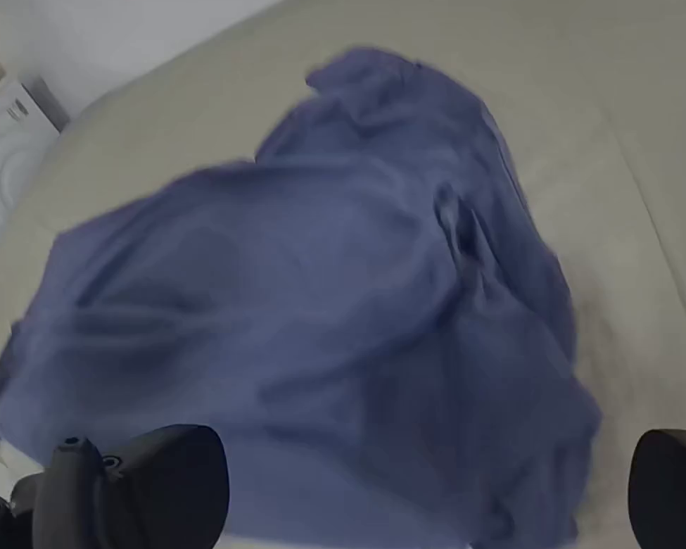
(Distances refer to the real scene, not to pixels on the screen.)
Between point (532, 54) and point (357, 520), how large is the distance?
0.40 meters

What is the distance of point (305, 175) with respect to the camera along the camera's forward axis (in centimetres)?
31.8

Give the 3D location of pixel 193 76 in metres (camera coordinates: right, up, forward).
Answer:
(-0.325, 0.391, 0.732)

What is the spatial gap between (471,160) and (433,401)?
0.16 meters

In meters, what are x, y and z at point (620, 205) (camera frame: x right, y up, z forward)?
(0.168, 0.041, 0.200)

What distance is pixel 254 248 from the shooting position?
1.003ft

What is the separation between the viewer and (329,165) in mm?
309

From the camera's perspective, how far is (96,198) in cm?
57.4

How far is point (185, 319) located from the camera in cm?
29.6

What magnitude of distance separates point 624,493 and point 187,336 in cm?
28.8

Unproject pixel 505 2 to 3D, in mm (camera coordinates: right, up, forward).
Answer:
(189, 344, 394)

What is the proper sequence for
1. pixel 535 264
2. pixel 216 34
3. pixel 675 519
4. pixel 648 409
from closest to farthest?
pixel 675 519, pixel 648 409, pixel 535 264, pixel 216 34

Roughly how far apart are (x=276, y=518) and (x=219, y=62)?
2.562 ft

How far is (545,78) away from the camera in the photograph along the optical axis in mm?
287

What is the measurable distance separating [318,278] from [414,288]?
0.07m

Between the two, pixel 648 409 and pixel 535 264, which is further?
pixel 535 264

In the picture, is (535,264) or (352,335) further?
(352,335)

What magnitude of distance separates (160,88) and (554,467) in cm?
100.1

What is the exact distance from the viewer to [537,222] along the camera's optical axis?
22.2 cm

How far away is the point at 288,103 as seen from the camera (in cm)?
44.4

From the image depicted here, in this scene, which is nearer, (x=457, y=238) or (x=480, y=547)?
(x=480, y=547)

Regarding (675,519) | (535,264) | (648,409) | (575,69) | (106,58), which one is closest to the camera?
(675,519)

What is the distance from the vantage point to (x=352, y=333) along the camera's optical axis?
23.4cm
